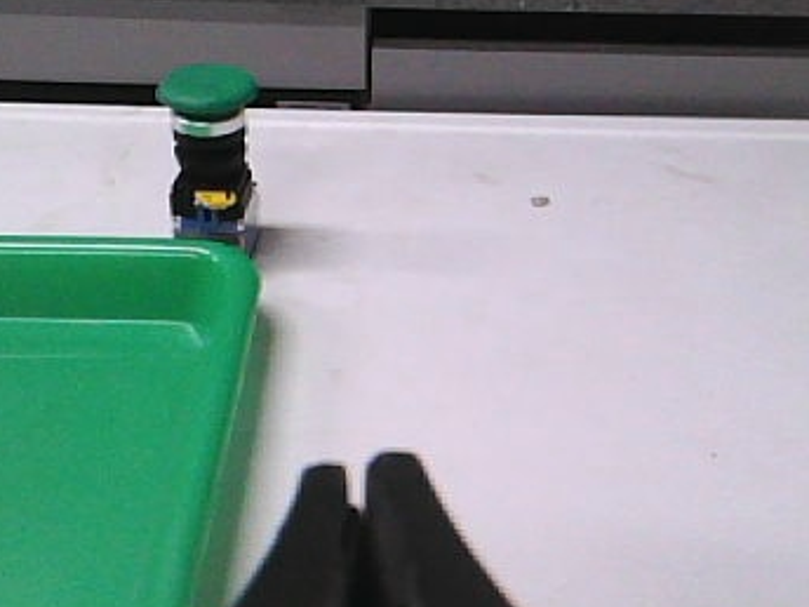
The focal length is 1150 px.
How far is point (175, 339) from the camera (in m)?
0.429
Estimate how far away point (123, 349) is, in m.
0.425
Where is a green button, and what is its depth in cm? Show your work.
Position in the image: (205, 92)
Edge pixels: (158, 91), (257, 91)
Size in the image = 257 - 158 = 99 px
True size ≈ 3.7 cm
Depth = focal length × true size / size in the image = 1150 × 3.7 / 99 = 43.0 cm
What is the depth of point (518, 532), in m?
0.344
